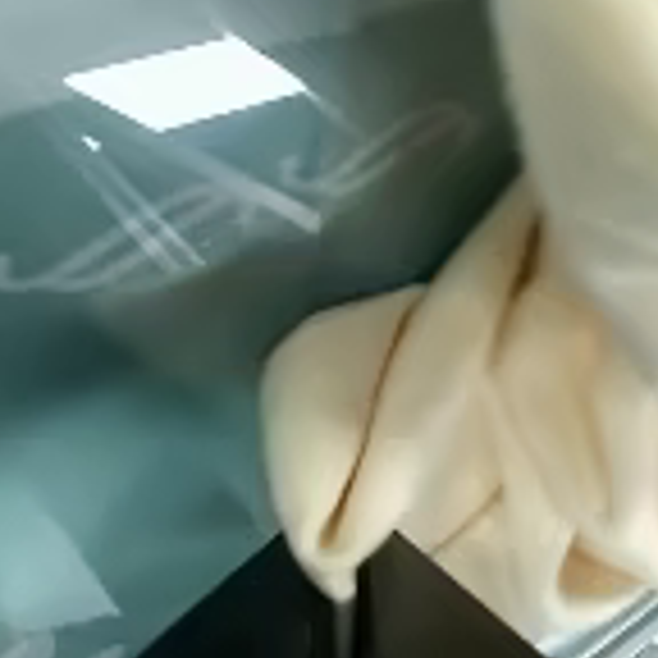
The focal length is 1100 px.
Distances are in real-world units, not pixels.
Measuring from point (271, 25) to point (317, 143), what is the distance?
0.02 m

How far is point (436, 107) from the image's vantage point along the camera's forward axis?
152mm

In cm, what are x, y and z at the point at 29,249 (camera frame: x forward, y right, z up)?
(12.2, -3.3, 0.9)

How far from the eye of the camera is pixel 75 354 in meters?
0.14

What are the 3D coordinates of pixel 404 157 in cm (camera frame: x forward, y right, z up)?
(15.4, 1.1, 2.4)

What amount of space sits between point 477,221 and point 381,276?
19 mm

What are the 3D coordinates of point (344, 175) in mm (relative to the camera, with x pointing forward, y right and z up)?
(149, 2, 21)

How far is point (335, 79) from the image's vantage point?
0.448ft

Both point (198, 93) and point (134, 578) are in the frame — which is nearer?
point (198, 93)

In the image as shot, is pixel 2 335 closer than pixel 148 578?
Yes

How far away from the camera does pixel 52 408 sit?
0.14 m

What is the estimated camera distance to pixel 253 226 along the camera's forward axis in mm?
144

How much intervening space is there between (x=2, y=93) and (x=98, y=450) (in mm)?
59

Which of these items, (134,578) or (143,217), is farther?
(134,578)

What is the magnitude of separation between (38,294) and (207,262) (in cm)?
2.4

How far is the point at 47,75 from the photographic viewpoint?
0.362 feet

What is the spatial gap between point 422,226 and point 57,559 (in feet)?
0.24

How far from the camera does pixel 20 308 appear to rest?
12.7 centimetres

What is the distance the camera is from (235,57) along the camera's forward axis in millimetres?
124

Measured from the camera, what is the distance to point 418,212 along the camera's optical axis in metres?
0.17
